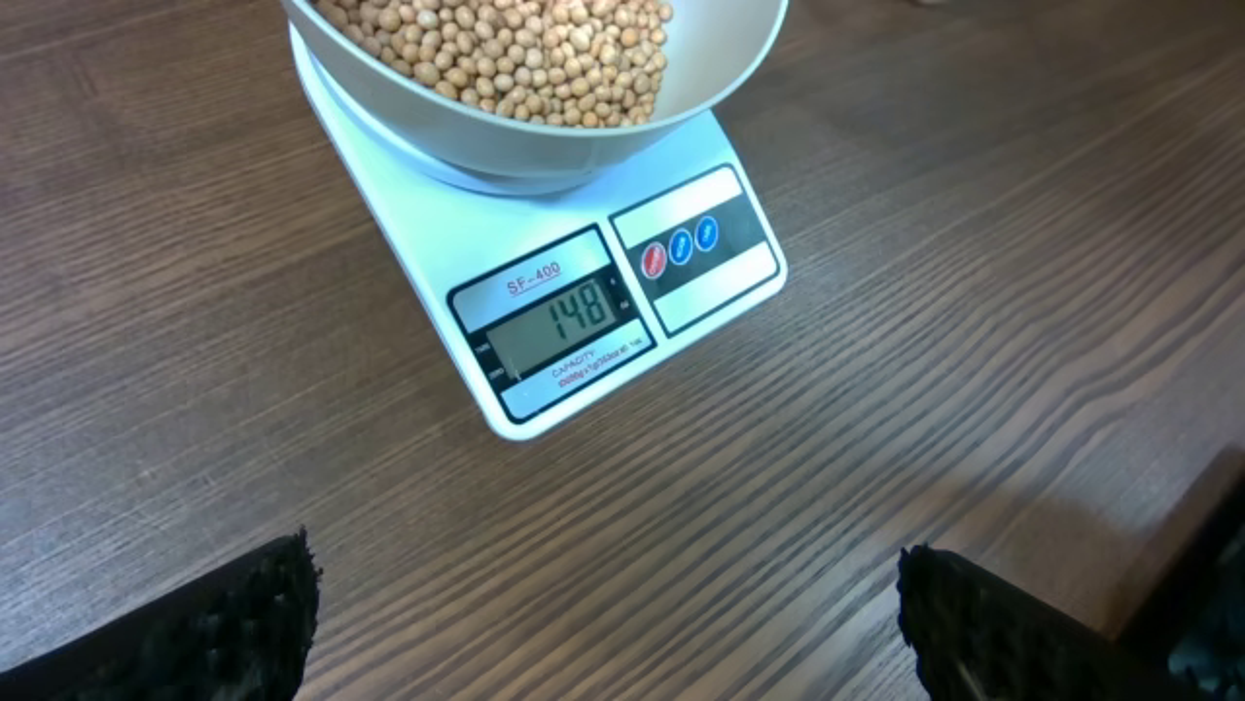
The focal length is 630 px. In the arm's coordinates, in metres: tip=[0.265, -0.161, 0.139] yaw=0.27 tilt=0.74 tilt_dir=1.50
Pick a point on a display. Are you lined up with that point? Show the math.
Display: pixel (572, 314)
Spot straight below the gripper: (498, 530)
Offset right in the picture ≈ 0.022 m
Offset up in the picture ≈ 0.081 m
Picture right, in the arm's axes = (cos(yaw), sin(yaw)) = (cos(0.27), sin(0.27)) = (0.964, 0.267)
Picture up, in the arm's axes = (-sin(yaw), cos(yaw)) = (-0.267, 0.964)
Move = offset right · picture right + offset up · picture up = 0.022 · (0.964, 0.267) + 0.081 · (-0.267, 0.964) = (0.000, 0.084) m
Target = tip + move = (0.265, -0.161) + (0.000, 0.084) = (0.265, -0.077) m
Length of the move = √(0.000² + 0.084²) = 0.084 m
Lined up (within 0.02 m)? 0.084 ≥ 0.02, so no
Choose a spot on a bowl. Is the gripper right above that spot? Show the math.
Bowl: pixel (724, 30)
Spot straight below the gripper: (498, 530)
Offset right in the picture ≈ 0.061 m
Offset up in the picture ≈ 0.174 m
Picture right, in the arm's axes = (cos(yaw), sin(yaw)) = (cos(0.27), sin(0.27)) = (0.964, 0.267)
Picture up, in the arm's axes = (-sin(yaw), cos(yaw)) = (-0.267, 0.964)
Move = offset right · picture right + offset up · picture up = 0.061 · (0.964, 0.267) + 0.174 · (-0.267, 0.964) = (0.012, 0.184) m
Target = tip + move = (0.265, -0.161) + (0.012, 0.184) = (0.277, 0.023) m
Length of the move = √(0.012² + 0.184²) = 0.184 m
Lined up (within 0.02 m)? 0.184 ≥ 0.02, so no
